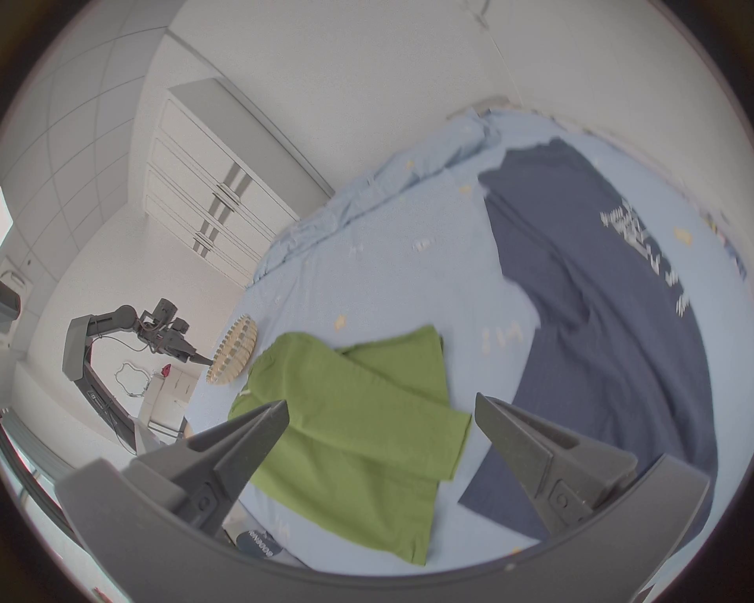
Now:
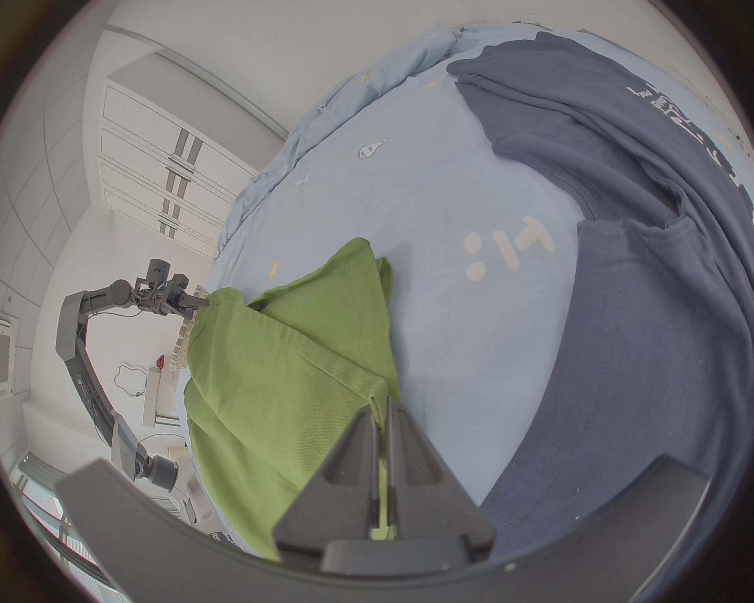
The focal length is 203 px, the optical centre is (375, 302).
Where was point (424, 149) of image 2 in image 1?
[461, 259]
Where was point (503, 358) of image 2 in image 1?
[495, 387]
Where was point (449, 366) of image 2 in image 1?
[471, 391]
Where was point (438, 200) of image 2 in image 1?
[468, 302]
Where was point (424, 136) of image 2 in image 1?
[461, 247]
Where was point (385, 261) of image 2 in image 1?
[441, 337]
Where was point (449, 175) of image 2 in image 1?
[475, 286]
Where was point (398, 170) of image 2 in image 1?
[443, 272]
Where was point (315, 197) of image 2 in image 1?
[375, 270]
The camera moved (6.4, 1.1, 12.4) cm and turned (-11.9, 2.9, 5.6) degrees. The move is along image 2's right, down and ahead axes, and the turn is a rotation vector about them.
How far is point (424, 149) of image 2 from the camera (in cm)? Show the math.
In image 1: (461, 259)
Lens distortion: too large to triangulate
Estimated depth: about 17.7 cm
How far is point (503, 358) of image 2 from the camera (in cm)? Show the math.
In image 1: (495, 387)
Lens distortion: too large to triangulate
Estimated depth: about 8.4 cm
